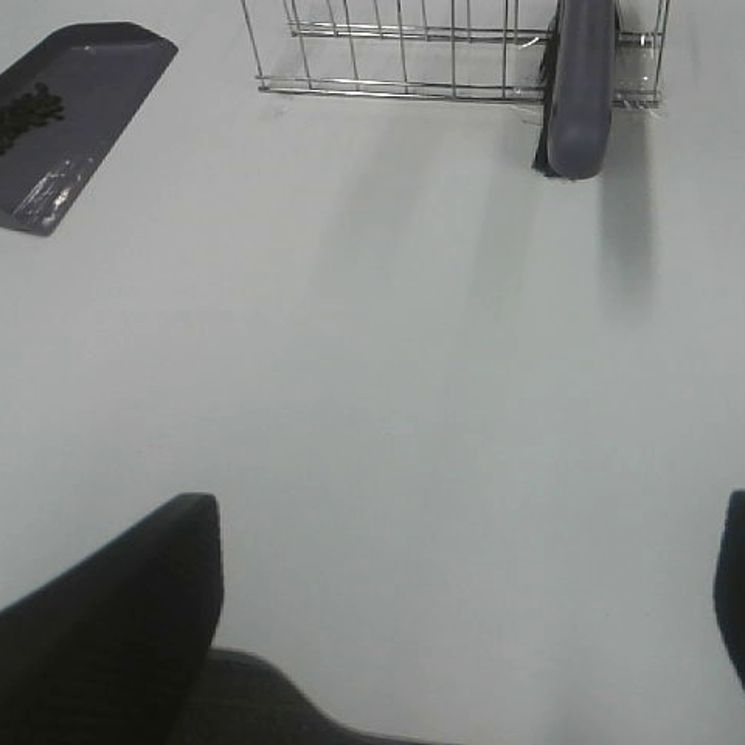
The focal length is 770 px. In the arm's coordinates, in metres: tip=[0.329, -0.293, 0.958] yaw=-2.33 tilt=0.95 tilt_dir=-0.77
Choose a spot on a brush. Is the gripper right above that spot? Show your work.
Brush: pixel (578, 93)
Where the gripper would land: (447, 744)
Error right in the image ≈ 0.055 m
Error up in the image ≈ 0.250 m
Image right, in the arm's axes = (cos(yaw), sin(yaw)) = (cos(-2.33), sin(-2.33)) = (-0.688, -0.725)
Image up, in the arm's axes = (-sin(yaw), cos(yaw)) = (0.725, -0.688)
Move = error right × image right + error up × image up = 0.055 × (-0.688, -0.725) + 0.250 × (0.725, -0.688) = (0.143, -0.212) m
New position = tip + move = (0.329, -0.293) + (0.143, -0.212) = (0.472, -0.505) m
Length of the move = √(0.143² + (-0.212)²) = 0.256 m
Lined up (within 0.02 m)? 0.256 ≥ 0.02, so no
